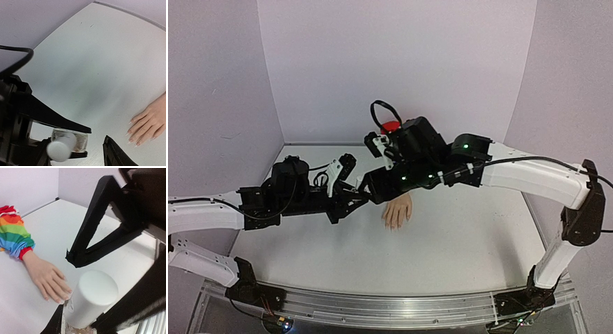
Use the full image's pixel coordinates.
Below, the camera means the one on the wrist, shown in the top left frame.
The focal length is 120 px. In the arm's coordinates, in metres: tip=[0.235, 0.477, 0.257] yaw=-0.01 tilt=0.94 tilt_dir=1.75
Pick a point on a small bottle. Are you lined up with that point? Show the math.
Small bottle: pixel (74, 143)
Going straight down, the gripper lands at: (85, 142)
Error right in the image ≈ -0.007 m
Error up in the image ≈ 0.000 m
Image right, in the arm's axes = (cos(yaw), sin(yaw)) = (cos(-0.01), sin(-0.01)) = (1.000, -0.010)
Image up, in the arm's axes = (-sin(yaw), cos(yaw)) = (0.010, 1.000)
Move = error right · image right + error up · image up = -0.007 · (1.000, -0.010) + 0.000 · (0.010, 1.000) = (-0.007, 0.000) m
New position = tip + move = (0.235, 0.477) + (-0.007, 0.000) = (0.228, 0.477) m
Length of the move = √((-0.007)² + 0.000²) = 0.007 m
Lined up (within 0.02 m)? 0.007 < 0.02, so yes
